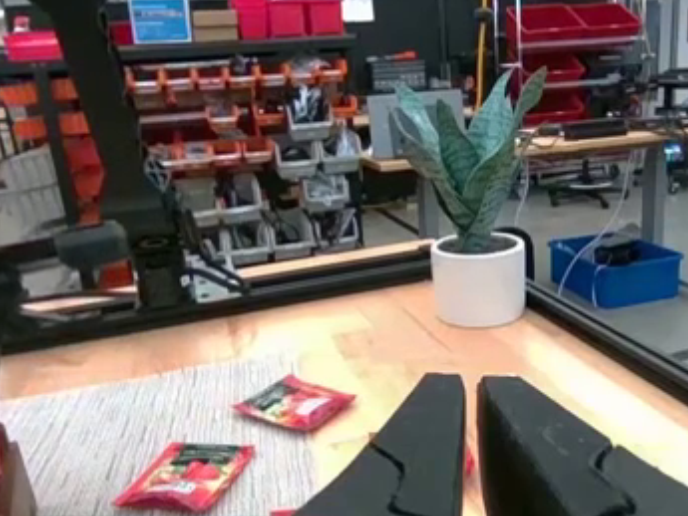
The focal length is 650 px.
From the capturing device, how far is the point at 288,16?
242.0cm

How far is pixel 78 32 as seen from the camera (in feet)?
1.924

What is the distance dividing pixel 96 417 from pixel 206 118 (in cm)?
195.1

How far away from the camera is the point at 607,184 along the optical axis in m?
4.409

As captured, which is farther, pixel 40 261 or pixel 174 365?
pixel 174 365

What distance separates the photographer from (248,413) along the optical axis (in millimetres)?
508

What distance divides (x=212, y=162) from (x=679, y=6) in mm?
3982

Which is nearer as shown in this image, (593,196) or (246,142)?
(246,142)

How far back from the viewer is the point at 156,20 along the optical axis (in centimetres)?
231.7

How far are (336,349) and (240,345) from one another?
0.102 meters

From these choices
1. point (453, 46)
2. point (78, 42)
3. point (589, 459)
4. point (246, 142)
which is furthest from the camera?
point (453, 46)

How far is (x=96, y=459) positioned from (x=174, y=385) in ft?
0.364

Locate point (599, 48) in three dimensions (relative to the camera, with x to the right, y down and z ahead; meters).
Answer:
(1.391, -1.139, 3.409)

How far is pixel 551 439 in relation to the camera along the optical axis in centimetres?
7.4

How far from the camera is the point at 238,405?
1.732 feet

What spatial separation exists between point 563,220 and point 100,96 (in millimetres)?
3606

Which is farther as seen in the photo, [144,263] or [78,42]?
[144,263]

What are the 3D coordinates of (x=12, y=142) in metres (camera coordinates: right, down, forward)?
(-1.245, -0.436, 2.592)

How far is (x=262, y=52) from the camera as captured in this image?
2.378m

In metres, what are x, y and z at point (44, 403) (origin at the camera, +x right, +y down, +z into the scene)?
(-0.253, 0.125, 0.573)

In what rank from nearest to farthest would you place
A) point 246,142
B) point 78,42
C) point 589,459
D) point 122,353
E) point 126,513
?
1. point 589,459
2. point 126,513
3. point 78,42
4. point 122,353
5. point 246,142

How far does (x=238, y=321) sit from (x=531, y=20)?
3212 millimetres

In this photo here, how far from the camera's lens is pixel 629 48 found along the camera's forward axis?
11.139 feet
